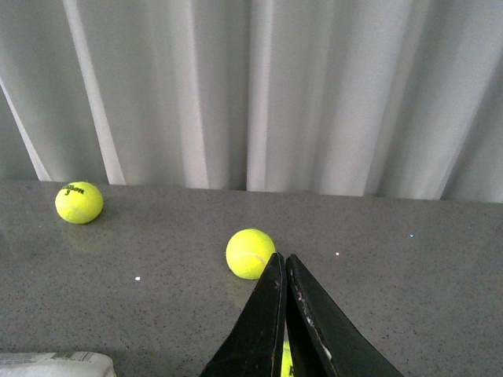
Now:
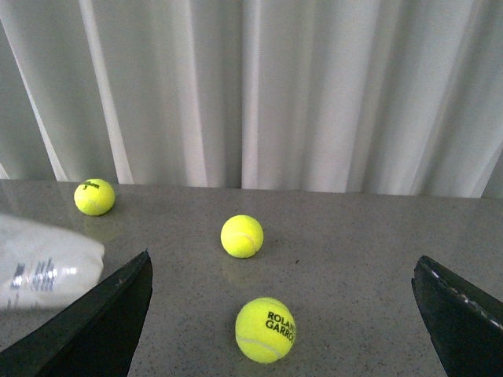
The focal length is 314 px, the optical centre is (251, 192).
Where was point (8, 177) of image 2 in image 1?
out of view
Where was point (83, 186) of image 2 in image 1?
[65, 191]
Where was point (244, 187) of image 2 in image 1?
[249, 188]
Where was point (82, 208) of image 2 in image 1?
[65, 216]
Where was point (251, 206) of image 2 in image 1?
[258, 212]
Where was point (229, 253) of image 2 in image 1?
[236, 274]
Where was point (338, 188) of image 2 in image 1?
[355, 190]
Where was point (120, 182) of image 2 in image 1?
[110, 182]
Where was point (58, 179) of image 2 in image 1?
[40, 178]
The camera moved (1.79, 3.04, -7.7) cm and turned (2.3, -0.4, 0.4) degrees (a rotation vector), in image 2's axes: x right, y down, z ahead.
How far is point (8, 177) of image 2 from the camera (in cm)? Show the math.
In image 1: out of view, so can't triangulate
Depth ≈ 71.8 cm
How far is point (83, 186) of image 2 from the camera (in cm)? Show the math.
In image 1: (65, 191)
Lens distortion: small
Corrected for the turn = (65, 191) rotated by (-2.3, 0.4, -0.4) degrees = (68, 205)
Shift in y = 205 - 186 = 19 px
Pixels from centre = 205 - 192 = 13 px
Depth = (focal length × move down - pixels from centre × move ahead) / shift = (314 × 3.04 - 13 × (-7.7)) / 19 = (954.56 - (-100.1)) / 19 = 1054.66 / 19 = 55.5 cm
